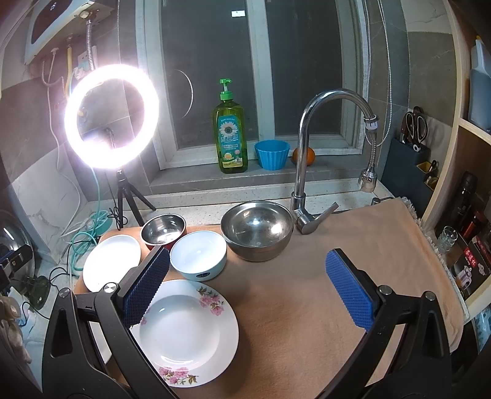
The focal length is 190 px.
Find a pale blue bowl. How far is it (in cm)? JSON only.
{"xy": [272, 153], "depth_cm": 53.6}
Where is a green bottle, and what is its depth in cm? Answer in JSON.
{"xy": [229, 129], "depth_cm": 50.2}
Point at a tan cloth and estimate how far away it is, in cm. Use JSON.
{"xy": [299, 333], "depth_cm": 23.6}
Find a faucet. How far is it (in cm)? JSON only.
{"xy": [306, 222], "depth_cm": 40.0}
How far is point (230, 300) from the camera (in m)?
0.298
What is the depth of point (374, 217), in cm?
42.1
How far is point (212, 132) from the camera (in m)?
0.623
